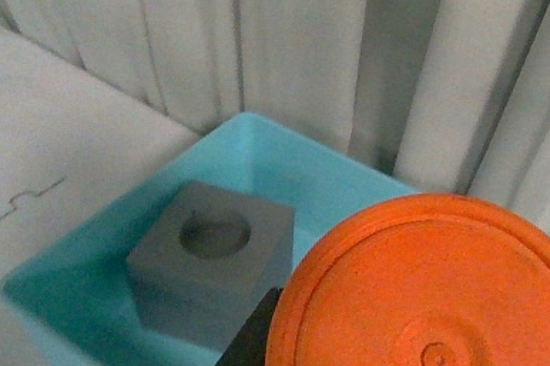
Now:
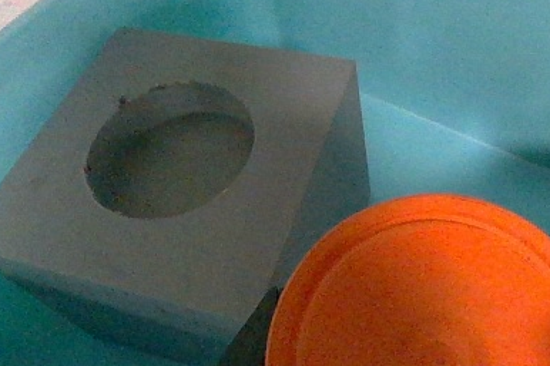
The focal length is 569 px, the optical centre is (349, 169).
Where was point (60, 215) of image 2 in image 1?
[169, 253]
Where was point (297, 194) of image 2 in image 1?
[267, 256]
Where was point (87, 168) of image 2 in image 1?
[179, 237]
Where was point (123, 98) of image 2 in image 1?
[194, 210]
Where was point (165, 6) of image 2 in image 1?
[207, 171]
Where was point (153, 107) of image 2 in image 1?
[205, 216]
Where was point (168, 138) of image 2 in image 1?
[210, 230]
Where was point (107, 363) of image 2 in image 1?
[153, 339]
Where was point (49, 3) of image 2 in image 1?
[167, 166]
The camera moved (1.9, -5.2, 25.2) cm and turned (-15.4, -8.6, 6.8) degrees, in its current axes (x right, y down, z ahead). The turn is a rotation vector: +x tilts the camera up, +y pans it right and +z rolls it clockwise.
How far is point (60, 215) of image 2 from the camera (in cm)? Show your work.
Match in image 1: (169, 253)
Lens distortion: small
Without the rotation = (169, 253) rotated by (15.4, 8.6, -6.8) degrees = (262, 114)
Disparity in x = 262 - 60 = 202 px
Pixels from centre = 262 - 349 = -87 px
Depth = (focal length · move right - pixels from centre · move ahead) / disparity = (569 · 1.9 - (-87) · 25.2) / 202 = (1081.1 - (-2192.4)) / 202 = 3273.5 / 202 = 16.2 cm
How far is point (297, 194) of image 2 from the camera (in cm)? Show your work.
Match in image 1: (267, 256)
Lens distortion: small
Without the rotation = (267, 256) rotated by (15.4, 8.6, -6.8) degrees = (355, 106)
Disparity in y = 106 - 194 = -88 px
Pixels from centre = 106 - 169 = -63 px
Depth = (focal length · move down - pixels from centre · move ahead) / disparity = (569 · (-5.2) - (-63) · 25.2) / (-88) = (-2958.8 - (-1587.6)) / (-88) = -1371.2 / (-88) = 15.6 cm
